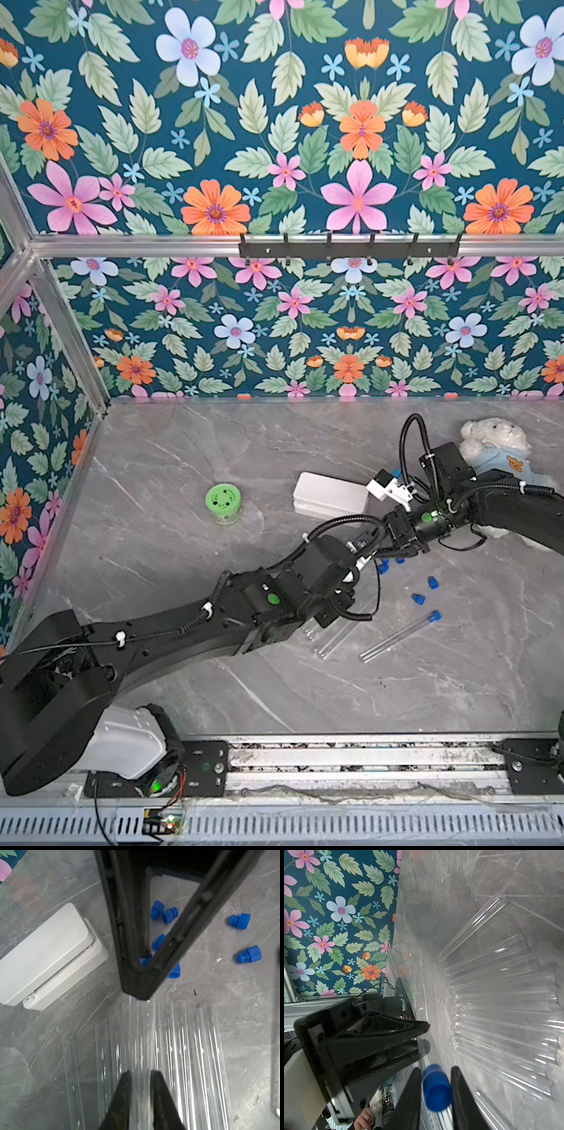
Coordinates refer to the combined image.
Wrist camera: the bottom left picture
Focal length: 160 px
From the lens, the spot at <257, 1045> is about 15.5 centimetres away.
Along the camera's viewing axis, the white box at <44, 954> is 19.8 centimetres out.
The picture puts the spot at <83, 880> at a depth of 29.2 centimetres.
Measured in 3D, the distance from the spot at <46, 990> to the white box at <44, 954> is 5.1 centimetres.
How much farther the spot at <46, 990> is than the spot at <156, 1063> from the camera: 4.4 centimetres.
